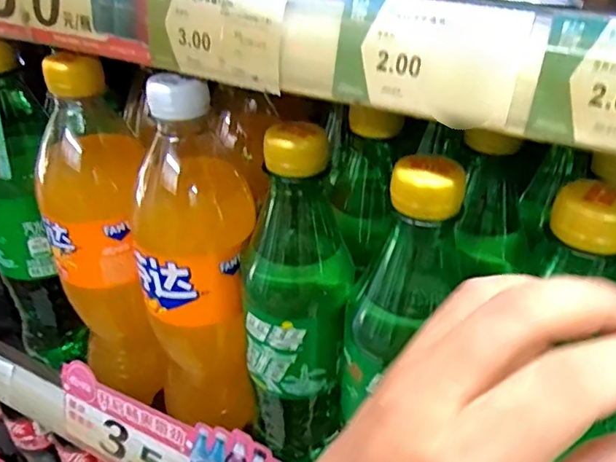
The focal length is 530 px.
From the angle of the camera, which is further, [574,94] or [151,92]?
[151,92]

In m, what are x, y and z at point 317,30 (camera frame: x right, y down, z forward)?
(0.004, -0.085, 0.222)

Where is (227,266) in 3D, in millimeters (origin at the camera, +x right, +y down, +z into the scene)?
(-44, 19, 289)

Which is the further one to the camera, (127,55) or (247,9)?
(127,55)

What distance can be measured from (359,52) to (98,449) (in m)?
0.359

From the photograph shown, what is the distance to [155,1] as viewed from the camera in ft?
0.784

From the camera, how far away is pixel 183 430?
36.2 cm

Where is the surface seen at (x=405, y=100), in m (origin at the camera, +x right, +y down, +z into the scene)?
(0.038, -0.051, 0.204)

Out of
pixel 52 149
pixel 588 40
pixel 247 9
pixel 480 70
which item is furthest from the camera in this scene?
pixel 52 149

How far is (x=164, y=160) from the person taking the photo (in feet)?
0.906

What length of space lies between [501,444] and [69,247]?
0.269 meters

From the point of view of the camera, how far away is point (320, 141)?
23.7cm

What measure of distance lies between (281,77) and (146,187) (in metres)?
0.102

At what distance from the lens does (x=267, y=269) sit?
270 millimetres

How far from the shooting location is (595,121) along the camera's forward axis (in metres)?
0.175

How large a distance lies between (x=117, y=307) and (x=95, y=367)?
6.7 centimetres

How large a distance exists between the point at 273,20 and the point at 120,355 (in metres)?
0.265

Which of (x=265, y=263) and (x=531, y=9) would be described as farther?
(x=265, y=263)

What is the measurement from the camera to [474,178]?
279mm

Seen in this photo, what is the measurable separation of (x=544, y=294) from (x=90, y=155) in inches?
10.31

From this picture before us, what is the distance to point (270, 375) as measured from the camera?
29.0cm

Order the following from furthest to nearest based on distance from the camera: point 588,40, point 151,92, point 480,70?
1. point 151,92
2. point 480,70
3. point 588,40

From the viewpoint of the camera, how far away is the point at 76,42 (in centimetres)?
27.3
